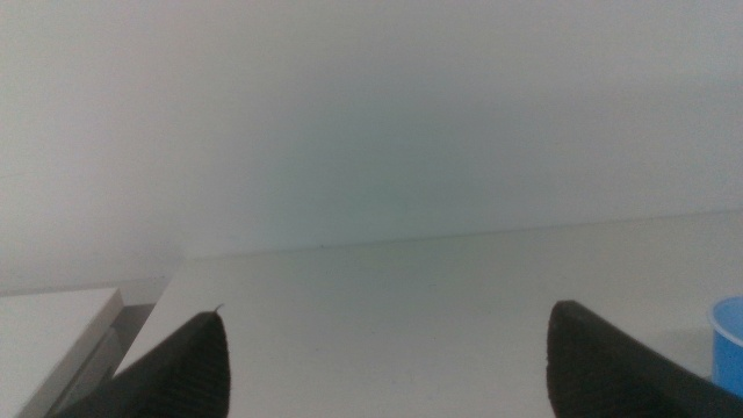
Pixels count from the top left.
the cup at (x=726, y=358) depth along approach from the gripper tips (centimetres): 18.0
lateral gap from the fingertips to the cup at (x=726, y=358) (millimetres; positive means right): 227
